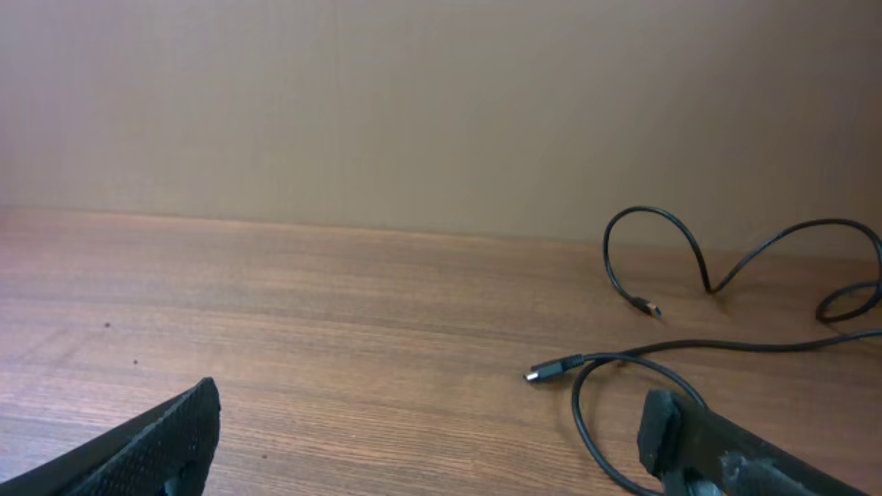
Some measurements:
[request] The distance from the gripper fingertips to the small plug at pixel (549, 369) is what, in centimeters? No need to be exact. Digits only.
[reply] 30
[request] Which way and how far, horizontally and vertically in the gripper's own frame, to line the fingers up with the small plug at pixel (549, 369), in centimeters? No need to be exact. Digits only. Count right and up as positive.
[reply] 9, -18
